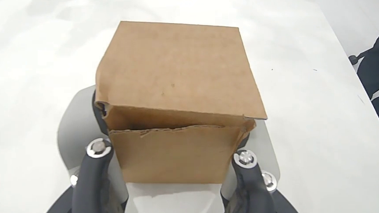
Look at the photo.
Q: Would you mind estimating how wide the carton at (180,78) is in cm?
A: around 7.7 cm
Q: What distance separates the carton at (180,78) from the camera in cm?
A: around 10.7 cm
